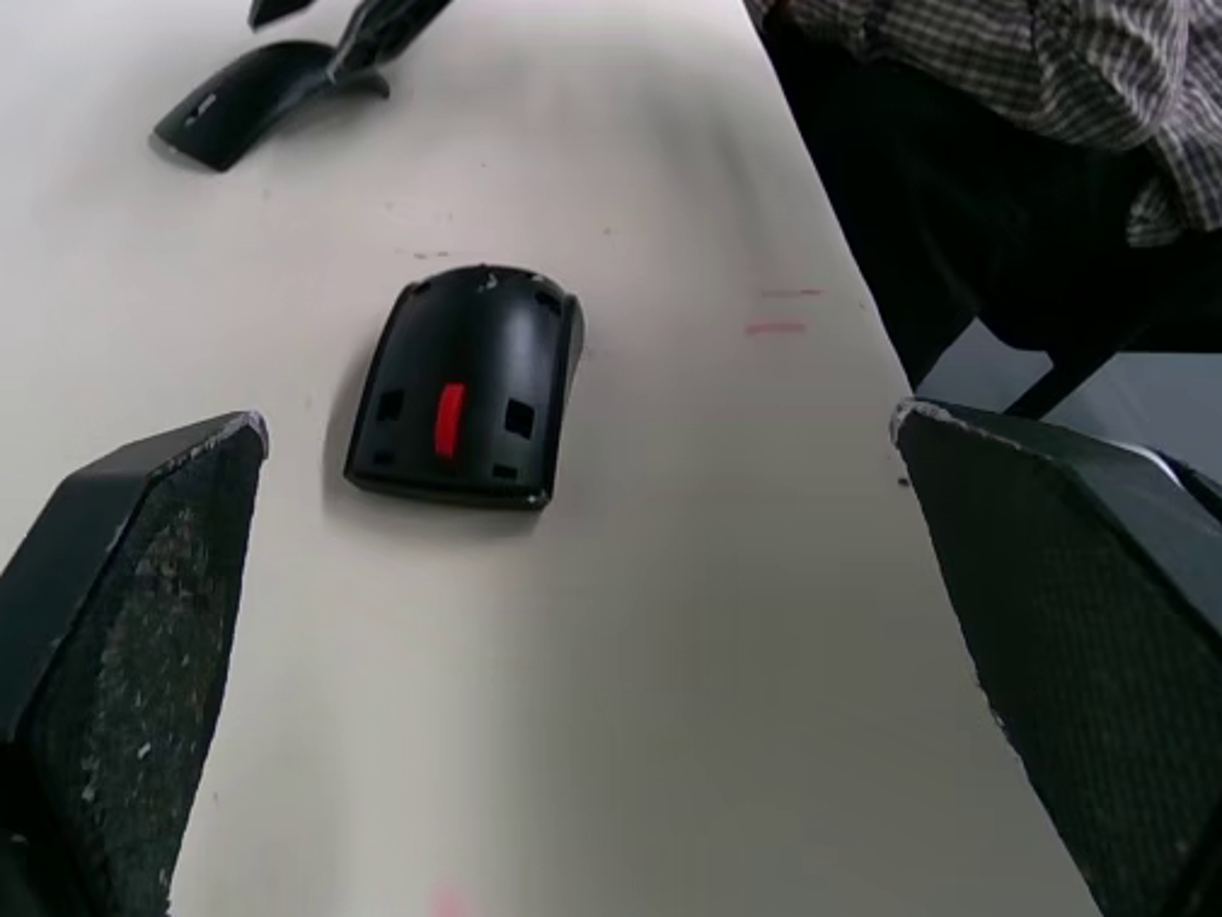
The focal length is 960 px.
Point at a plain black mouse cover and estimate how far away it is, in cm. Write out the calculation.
Location: (460, 410)
Opposite edges: (372, 365), (564, 403)
Span in the image = sqrt((564 - 372)^2 + (403 - 365)^2) = 196 px
True span: about 5.6 cm
Depth = focal length * true span / span in the image = 960 * 5.6 / 196 = 27.4 cm
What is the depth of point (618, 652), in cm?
22.6
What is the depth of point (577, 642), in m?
0.229
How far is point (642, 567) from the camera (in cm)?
24.5
